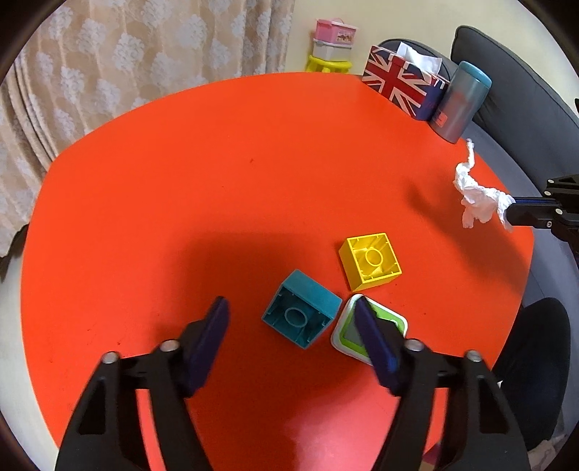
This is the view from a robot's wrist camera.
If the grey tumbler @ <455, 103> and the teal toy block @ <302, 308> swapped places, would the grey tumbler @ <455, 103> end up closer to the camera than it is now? yes
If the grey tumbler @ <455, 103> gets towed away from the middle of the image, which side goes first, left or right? right
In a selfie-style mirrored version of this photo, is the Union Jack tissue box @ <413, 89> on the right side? no
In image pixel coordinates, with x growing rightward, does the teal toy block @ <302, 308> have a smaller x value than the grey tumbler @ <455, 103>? yes
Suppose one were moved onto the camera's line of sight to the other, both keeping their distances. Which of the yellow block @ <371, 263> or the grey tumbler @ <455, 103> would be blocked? the grey tumbler
